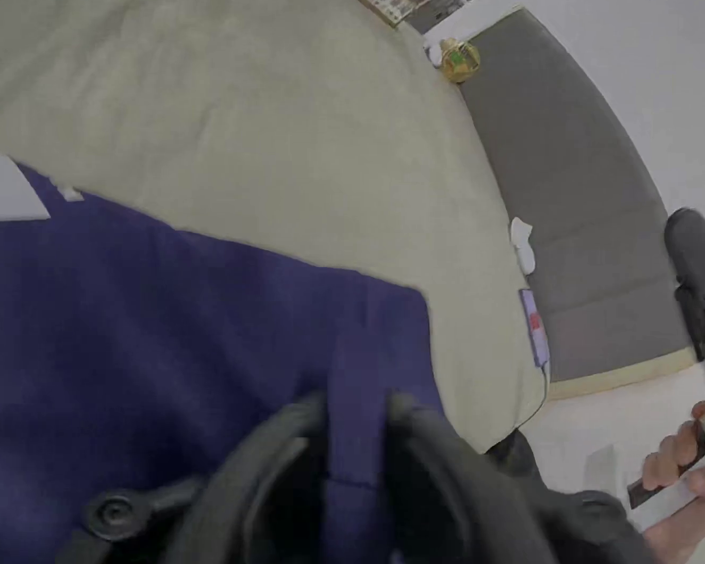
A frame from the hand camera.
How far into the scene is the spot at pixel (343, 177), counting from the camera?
Roughly 26.0 cm.
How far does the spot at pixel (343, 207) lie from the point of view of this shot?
About 24.8 cm from the camera.
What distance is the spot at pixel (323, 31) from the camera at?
Depth: 32.3 cm.
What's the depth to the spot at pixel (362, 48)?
That's 39.2 cm.
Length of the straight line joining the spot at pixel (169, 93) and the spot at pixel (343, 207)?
Approximately 16.4 cm.
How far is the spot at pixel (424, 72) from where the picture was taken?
Depth: 59.3 cm.
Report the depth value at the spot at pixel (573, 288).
55.3 cm, roughly.
